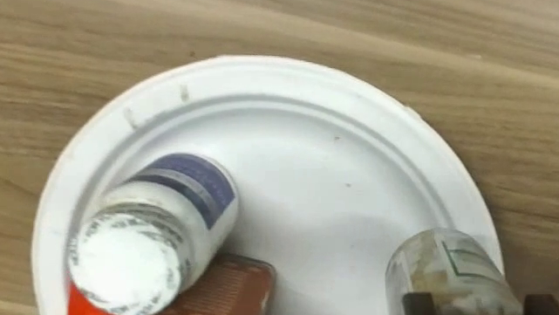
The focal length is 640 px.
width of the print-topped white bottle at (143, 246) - 1.7 inches
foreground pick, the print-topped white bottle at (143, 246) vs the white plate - The print-topped white bottle
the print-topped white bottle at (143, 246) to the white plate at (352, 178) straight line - 4.2 inches
